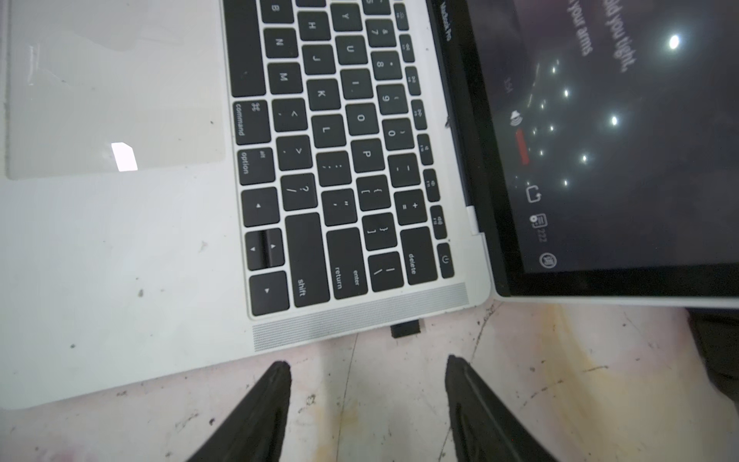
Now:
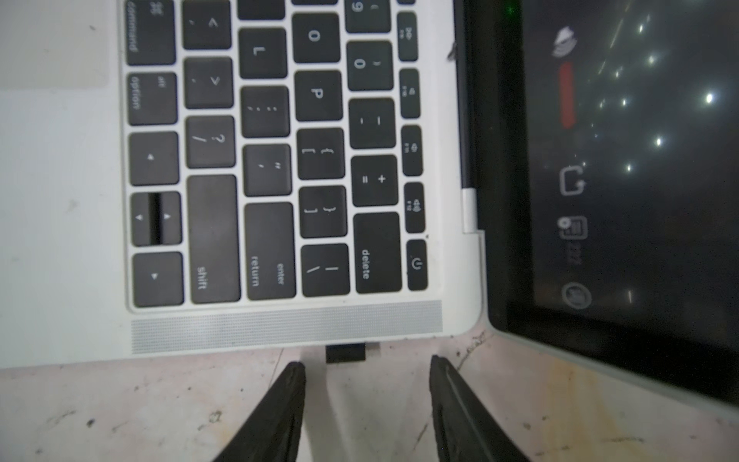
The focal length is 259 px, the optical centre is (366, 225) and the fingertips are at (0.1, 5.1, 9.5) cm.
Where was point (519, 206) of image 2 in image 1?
[504, 213]
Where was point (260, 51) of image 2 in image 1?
[327, 129]
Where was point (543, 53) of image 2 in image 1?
[505, 124]
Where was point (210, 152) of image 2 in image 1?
[299, 198]
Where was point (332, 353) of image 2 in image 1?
[398, 329]
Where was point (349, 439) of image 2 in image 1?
[412, 401]
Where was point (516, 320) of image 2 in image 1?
[514, 286]
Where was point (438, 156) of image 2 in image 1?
[448, 187]
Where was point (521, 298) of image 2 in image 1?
[515, 270]
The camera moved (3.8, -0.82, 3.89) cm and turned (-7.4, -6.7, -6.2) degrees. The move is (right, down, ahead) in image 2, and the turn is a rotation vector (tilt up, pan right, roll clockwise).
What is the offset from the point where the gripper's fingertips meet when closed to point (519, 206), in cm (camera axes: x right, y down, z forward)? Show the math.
In image 1: (504, 213)
Lens distortion: small
With the camera's turn undone = (504, 213) rotated by (7.4, 6.7, 6.2) degrees = (550, 195)
Parallax in x = 550 - 519 = 31 px
Pixels from centre = 550 - 366 = 184 px
Depth = (focal length × move right - pixels from centre × move ahead) / parallax = (259 × 3.8 - 184 × 3.89) / 31 = (984.2 - 715.76) / 31 = 268.44 / 31 = 8.7 cm
Right of the camera = (x - centre x) × depth / focal length = (519 - 366) × 8.7 / 259 = 5.1 cm
Down from the camera = (y - centre y) × depth / focal length = (206 - 225) × 8.7 / 259 = -0.6 cm
From the fingertips = (right, down, depth) - fingertips = (5.1, -0.6, 8.7) - (0.1, 5.1, 9.5) = (5.0, -5.7, -0.8) cm
Is that point where the fingertips would close? no
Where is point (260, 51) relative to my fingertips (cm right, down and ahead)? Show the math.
In image 1: (327, 129)
Lens distortion: small
With the camera's turn undone = (327, 129) rotated by (7.4, 6.7, 6.2) degrees = (369, 88)
Parallax in x = 369 - 260 = 109 px
Pixels from centre = 369 - 366 = 3 px
Depth = (focal length × move right - pixels from centre × move ahead) / parallax = (259 × 3.8 - 3 × 3.89) / 109 = (984.2 - 11.67) / 109 = 972.53 / 109 = 8.9 cm
Right of the camera ≈ -3.7 cm
Down from the camera ≈ -5.6 cm
From the fingertips = (right, down, depth) - fingertips = (-3.7, -5.6, 8.9) - (0.1, 5.1, 9.5) = (-3.8, -10.7, -0.6) cm
Is that point where the fingertips would close? no
